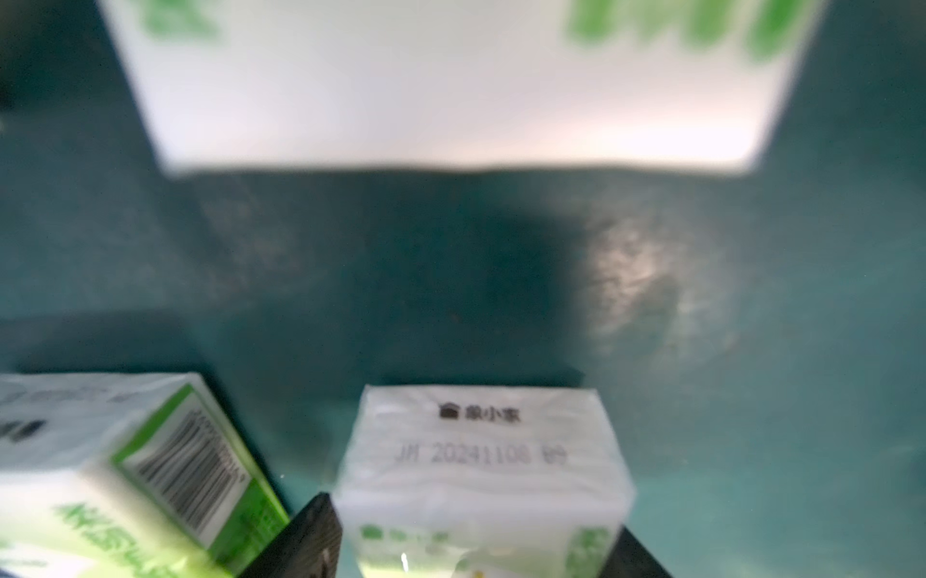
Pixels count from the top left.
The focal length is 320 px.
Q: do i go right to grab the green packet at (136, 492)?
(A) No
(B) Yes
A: A
